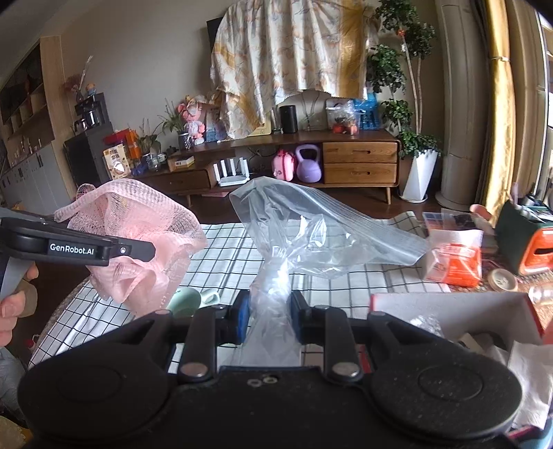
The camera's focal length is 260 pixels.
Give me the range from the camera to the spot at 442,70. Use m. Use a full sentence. Along the camera's viewing axis, the spot at 442,70 is 1.16 m out.
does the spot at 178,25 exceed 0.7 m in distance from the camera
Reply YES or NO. YES
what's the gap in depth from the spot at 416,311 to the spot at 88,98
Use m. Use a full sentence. The spot at 88,98 is more remote from the camera than the spot at 416,311 by 1.46 m.
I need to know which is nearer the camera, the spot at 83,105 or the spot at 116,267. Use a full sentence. Weighing the spot at 83,105 against the spot at 116,267 for camera distance, the nearer is the spot at 116,267.
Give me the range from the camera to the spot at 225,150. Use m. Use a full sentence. The distance between the lens and the spot at 225,150 is 1.82 m.
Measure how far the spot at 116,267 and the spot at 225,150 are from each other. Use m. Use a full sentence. The estimated distance from the spot at 225,150 to the spot at 116,267 is 1.81 m.
